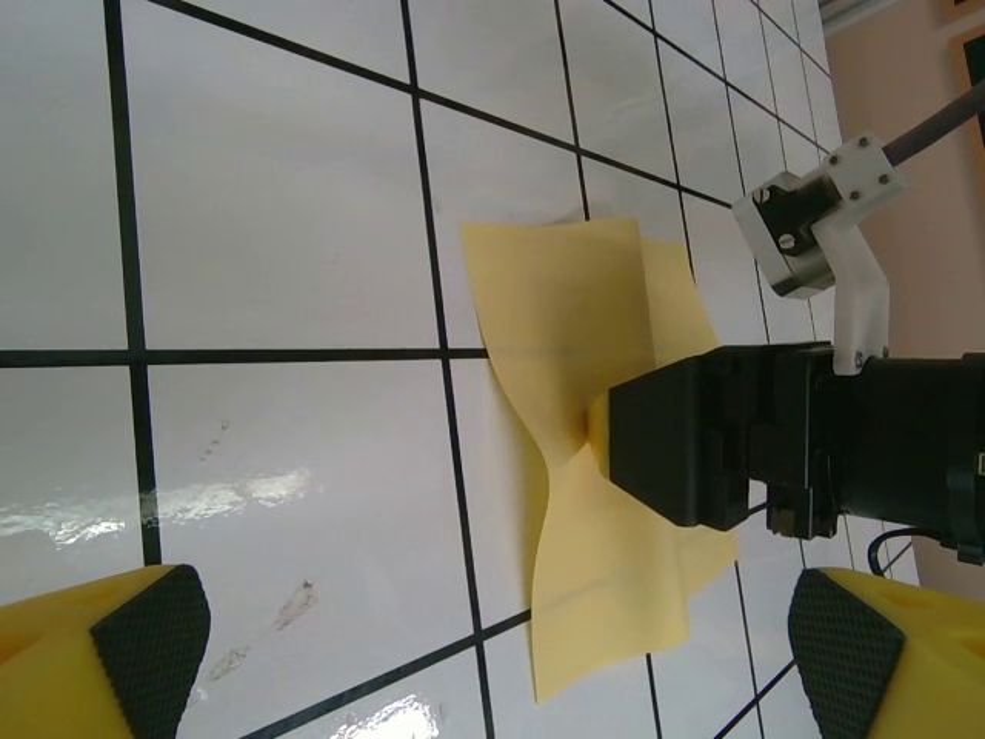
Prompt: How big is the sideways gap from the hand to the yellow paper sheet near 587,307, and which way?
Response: Roughly 4.3 cm right for the yellow paper sheet.

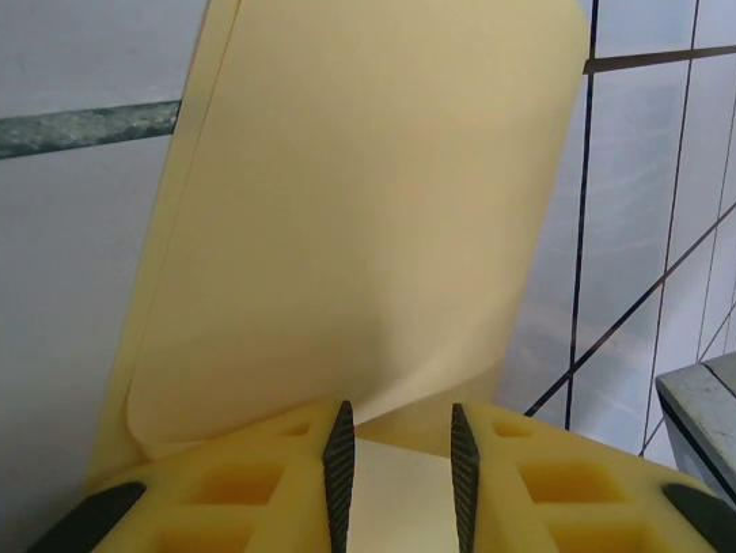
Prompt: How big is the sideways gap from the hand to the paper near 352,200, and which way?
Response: Roughly 0.9 cm left for the paper near 352,200.

